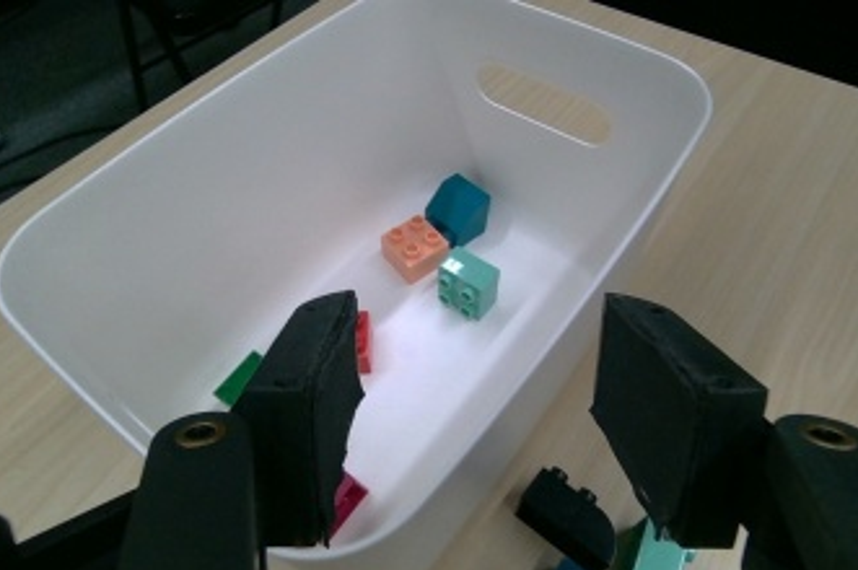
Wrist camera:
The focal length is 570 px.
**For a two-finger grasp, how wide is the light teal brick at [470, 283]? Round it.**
0.04 m

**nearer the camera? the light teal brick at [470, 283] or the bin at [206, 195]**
The bin

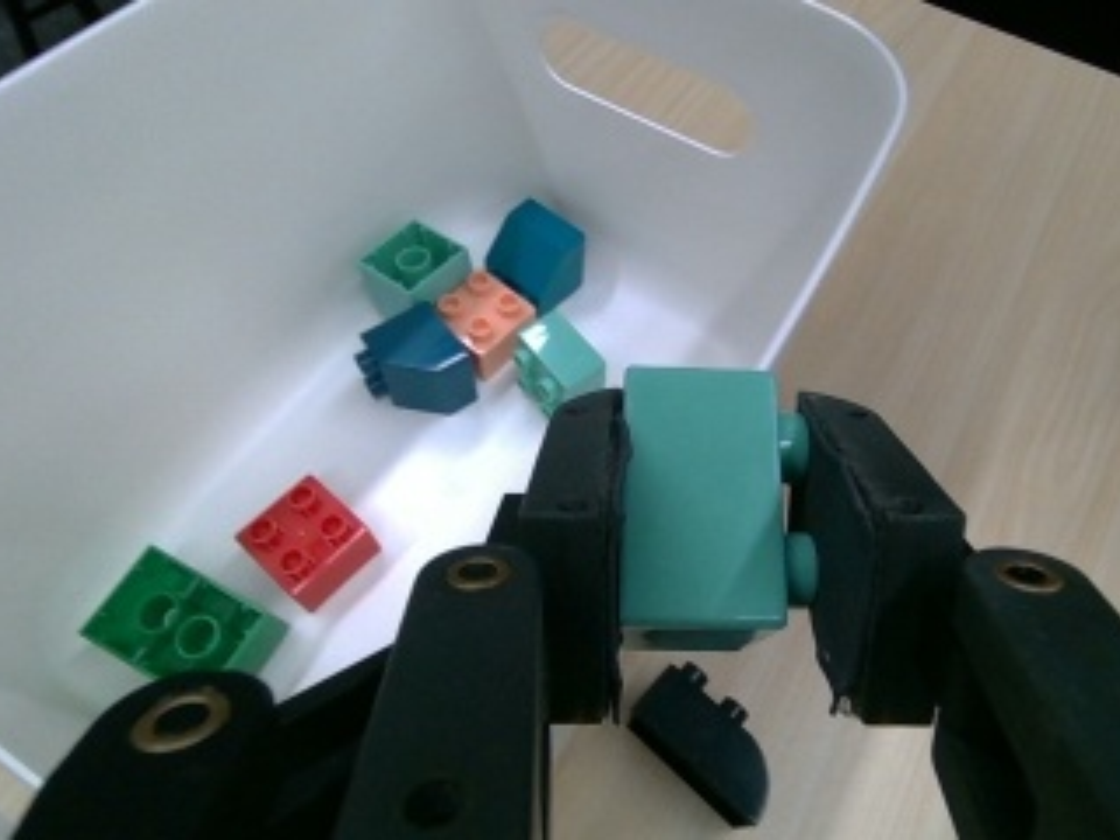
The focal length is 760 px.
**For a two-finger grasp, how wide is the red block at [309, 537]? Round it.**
0.03 m

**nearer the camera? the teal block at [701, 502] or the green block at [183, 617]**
The teal block

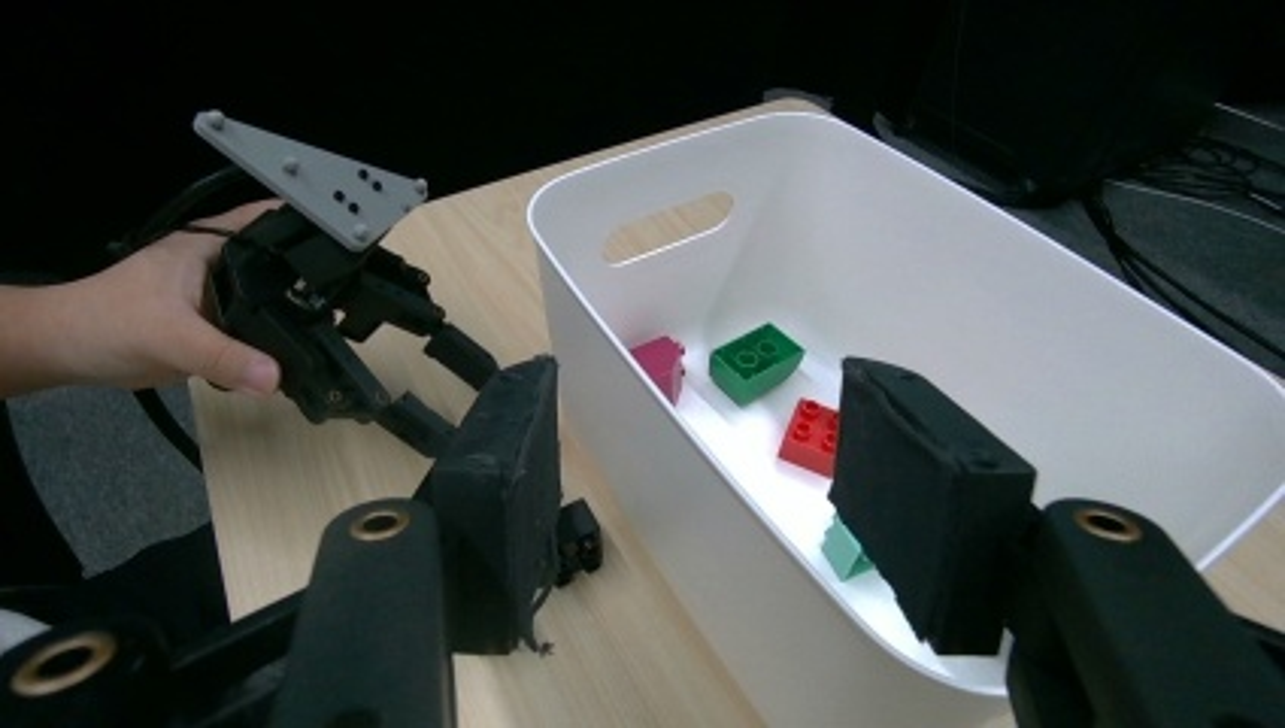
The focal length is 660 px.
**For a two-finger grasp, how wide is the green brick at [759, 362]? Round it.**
0.04 m

